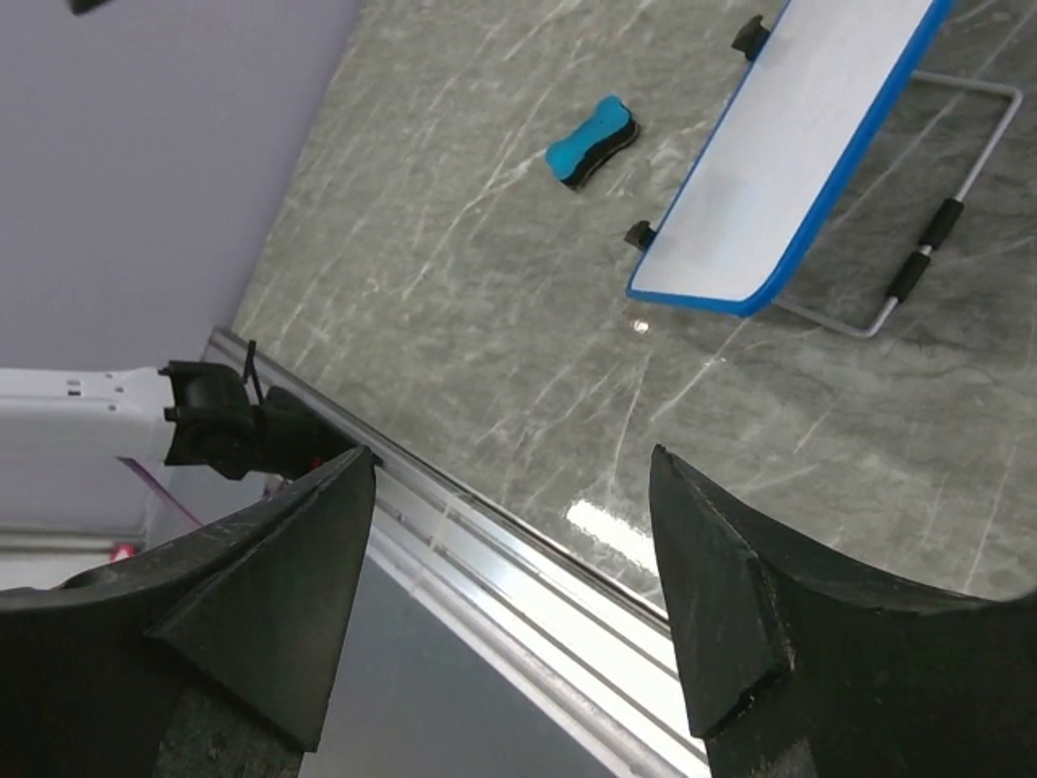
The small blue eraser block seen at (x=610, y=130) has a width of 3.3 centimetres.
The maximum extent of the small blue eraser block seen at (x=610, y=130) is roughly 7.1 centimetres.
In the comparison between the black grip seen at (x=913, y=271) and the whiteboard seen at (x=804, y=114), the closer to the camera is the whiteboard.
